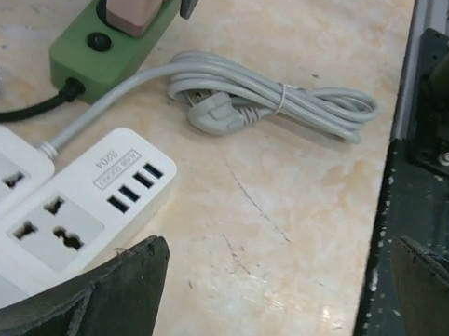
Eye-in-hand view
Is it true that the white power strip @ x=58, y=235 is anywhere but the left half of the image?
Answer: no
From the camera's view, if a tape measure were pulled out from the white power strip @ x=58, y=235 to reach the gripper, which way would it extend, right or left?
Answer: right
